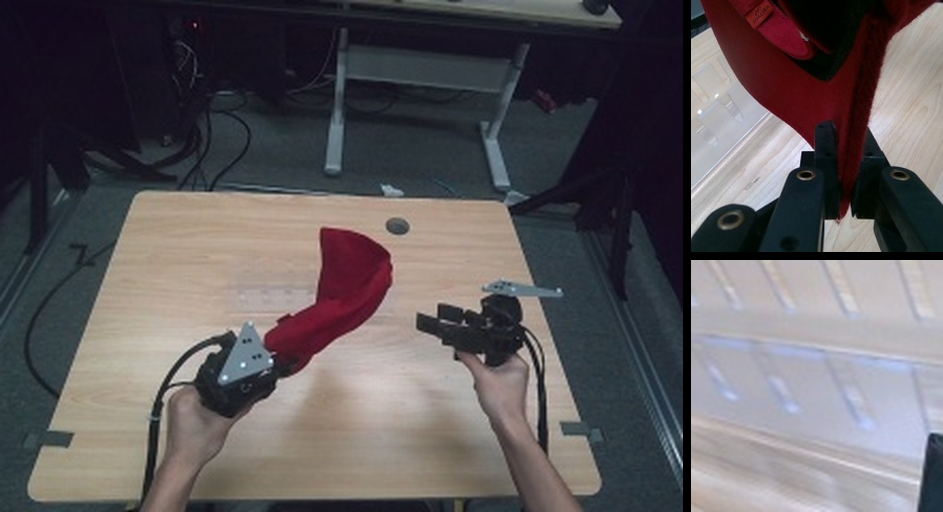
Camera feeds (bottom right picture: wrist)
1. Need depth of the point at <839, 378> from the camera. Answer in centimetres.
22.6
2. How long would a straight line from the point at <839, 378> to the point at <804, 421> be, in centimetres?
4.7
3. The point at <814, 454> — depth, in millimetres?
276
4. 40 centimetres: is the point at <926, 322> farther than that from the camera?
no
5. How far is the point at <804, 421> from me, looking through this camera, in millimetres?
266
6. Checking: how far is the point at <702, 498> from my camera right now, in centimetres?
27.8
